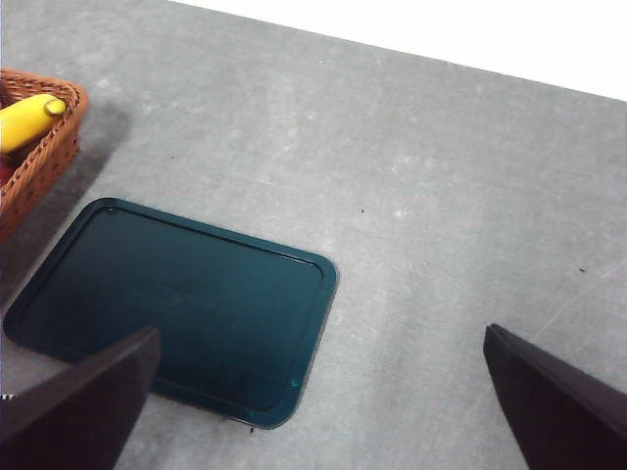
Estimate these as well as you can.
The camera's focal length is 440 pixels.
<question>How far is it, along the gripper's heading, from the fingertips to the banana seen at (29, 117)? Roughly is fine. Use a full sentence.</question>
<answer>Depth-wise, along the approach, the banana seen at (29, 117) lies in front of the fingers by 34 cm.</answer>
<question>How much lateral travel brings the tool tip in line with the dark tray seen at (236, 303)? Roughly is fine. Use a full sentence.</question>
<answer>Taken left-right from the claw, the dark tray seen at (236, 303) is located 8 cm to the left.</answer>
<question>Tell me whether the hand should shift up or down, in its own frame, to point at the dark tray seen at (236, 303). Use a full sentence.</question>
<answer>In the gripper frame, the vertical direction toward the dark tray seen at (236, 303) is down.</answer>
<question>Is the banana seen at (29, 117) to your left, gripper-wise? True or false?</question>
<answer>true</answer>
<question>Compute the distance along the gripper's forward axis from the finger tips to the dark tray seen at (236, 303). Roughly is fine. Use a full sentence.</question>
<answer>Along where the gripper points, the separation between its tips and the dark tray seen at (236, 303) is 25 cm.</answer>
